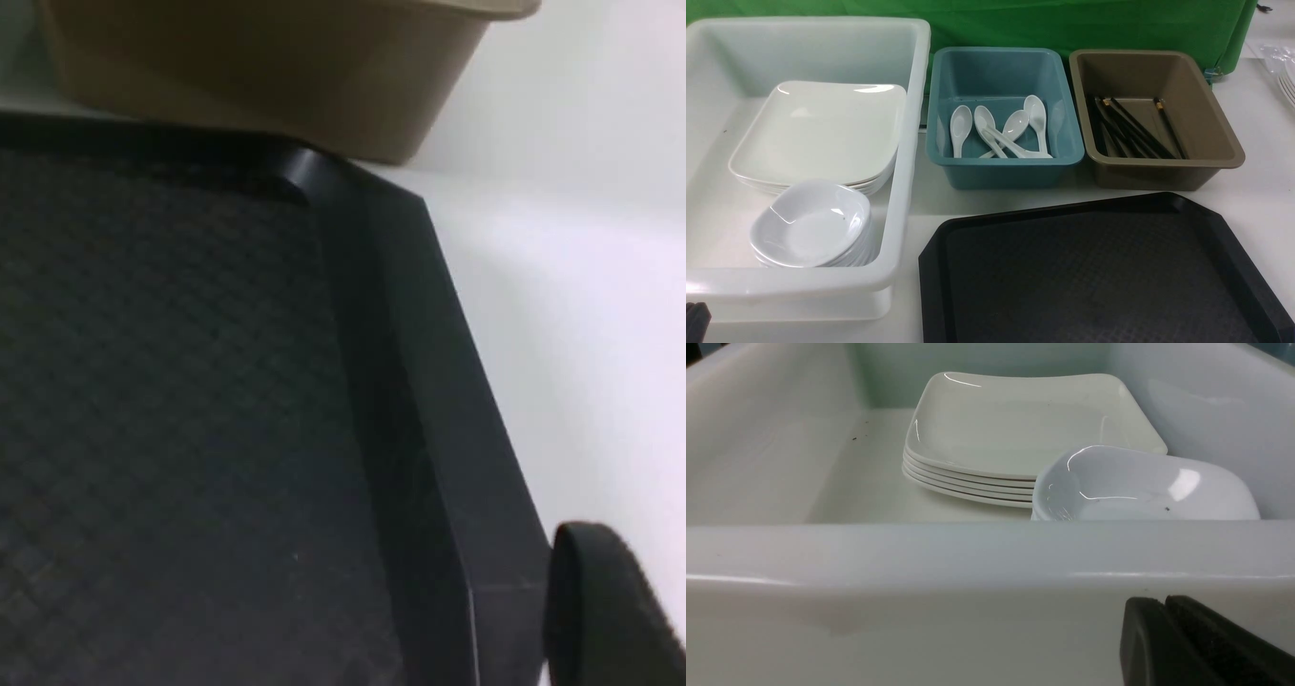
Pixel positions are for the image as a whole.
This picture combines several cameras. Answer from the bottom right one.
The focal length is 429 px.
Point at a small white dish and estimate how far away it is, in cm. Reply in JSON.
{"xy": [1142, 486], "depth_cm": 29.5}
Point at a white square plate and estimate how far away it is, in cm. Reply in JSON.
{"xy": [1019, 424], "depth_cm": 47.9}
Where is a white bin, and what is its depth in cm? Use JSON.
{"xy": [924, 553], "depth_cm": 12.9}
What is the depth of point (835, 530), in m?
0.135
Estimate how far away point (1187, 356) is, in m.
0.388
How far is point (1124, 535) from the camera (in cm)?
13.4
